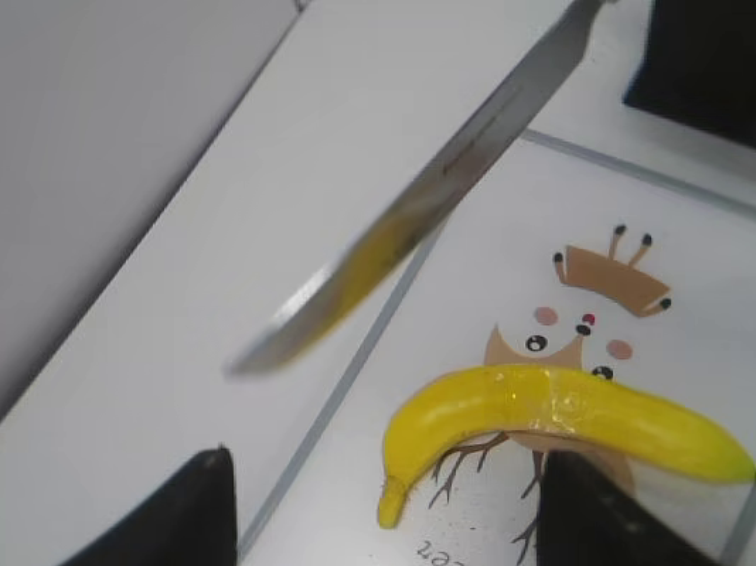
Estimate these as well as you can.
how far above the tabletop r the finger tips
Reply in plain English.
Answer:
To bring its tips level with the tabletop, the hand must descend 27.0cm.
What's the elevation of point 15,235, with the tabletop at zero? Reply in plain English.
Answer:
Measured up from the tabletop, point 15,235 is at 6.5cm.
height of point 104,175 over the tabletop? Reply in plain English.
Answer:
Measured up from the tabletop, point 104,175 is at 4.2cm.
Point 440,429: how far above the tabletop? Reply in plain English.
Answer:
Measured up from the tabletop, point 440,429 is at 3.2cm.
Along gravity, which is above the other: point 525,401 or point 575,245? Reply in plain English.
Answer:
The one that's higher is point 525,401.
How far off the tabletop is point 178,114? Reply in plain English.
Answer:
Point 178,114 is 2.5cm above the tabletop.
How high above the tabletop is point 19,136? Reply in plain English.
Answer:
Relative to the tabletop, the height of point 19,136 is 10.6cm.
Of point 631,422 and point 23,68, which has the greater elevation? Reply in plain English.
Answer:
Of point 631,422 and point 23,68, point 23,68 is higher.
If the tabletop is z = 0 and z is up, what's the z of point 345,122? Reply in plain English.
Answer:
Measured up from the tabletop, point 345,122 is at 0.0cm.
